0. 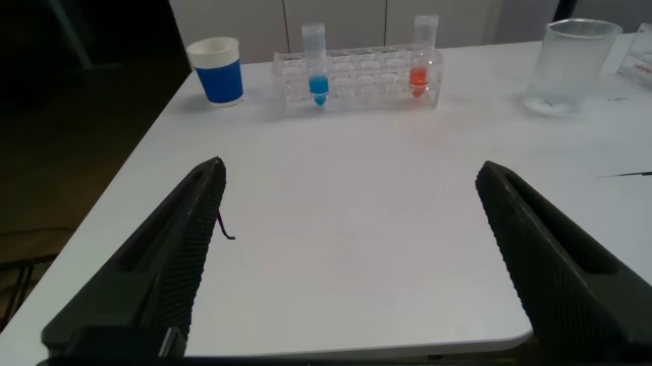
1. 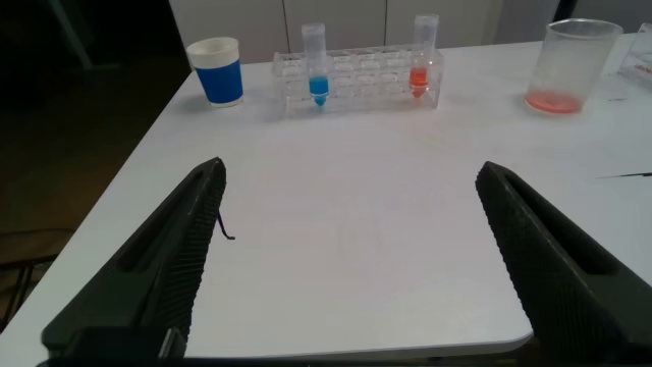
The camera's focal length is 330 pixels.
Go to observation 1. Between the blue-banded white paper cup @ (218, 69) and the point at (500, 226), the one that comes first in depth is the point at (500, 226).
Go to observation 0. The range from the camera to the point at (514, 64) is 58 centimetres.
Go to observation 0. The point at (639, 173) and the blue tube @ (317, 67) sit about 40 centimetres from each other.
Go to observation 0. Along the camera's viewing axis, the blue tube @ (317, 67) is 46 centimetres out.
